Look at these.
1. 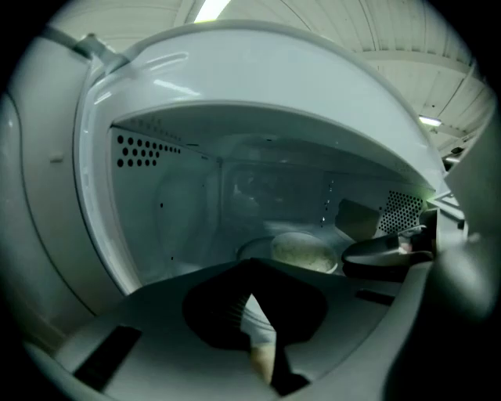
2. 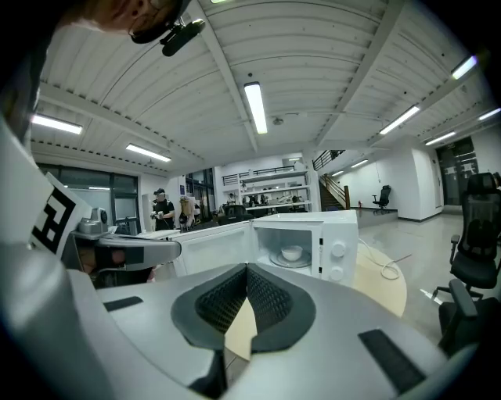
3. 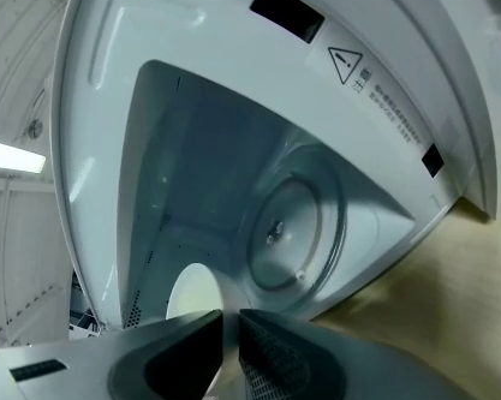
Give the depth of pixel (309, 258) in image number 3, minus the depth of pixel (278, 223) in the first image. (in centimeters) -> -13.3 centimeters
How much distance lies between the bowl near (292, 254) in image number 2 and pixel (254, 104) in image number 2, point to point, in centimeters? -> ~191.2 centimeters
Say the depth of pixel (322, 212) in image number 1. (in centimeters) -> ~31.3 centimeters
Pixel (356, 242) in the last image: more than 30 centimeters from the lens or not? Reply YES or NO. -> NO
